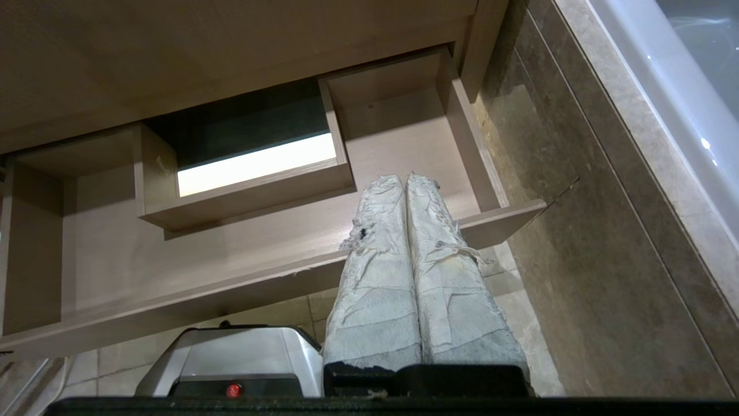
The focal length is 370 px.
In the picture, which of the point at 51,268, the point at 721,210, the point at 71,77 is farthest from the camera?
the point at 51,268

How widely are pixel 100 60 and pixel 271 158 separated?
0.384 meters

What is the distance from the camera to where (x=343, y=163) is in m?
0.689

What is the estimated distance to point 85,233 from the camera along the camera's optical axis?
2.612 ft

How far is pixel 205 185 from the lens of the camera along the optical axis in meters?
0.857

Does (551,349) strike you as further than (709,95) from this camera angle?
Yes

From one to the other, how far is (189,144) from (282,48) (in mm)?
431

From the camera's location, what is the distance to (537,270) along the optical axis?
33.40 inches

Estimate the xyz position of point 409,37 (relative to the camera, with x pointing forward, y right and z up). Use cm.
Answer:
(66.5, 6.6, 31.1)

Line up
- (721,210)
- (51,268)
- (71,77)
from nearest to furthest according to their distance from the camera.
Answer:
(721,210)
(71,77)
(51,268)

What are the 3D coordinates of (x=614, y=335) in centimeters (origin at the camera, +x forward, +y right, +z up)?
(61.5, 40.5, -20.9)

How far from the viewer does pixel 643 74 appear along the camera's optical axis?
1.571 ft

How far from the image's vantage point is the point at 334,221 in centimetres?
77.8

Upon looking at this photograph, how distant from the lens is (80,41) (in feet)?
1.647

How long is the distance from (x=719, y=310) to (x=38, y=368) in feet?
4.421

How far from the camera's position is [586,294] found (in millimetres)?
664

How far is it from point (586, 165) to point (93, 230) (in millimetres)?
974

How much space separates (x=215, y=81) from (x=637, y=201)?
0.675m

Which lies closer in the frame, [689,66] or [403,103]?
[689,66]

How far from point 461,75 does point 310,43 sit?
34.7 cm

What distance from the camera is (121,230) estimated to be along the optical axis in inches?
31.29

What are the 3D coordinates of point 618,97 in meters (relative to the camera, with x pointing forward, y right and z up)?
(0.481, 0.322, 0.149)
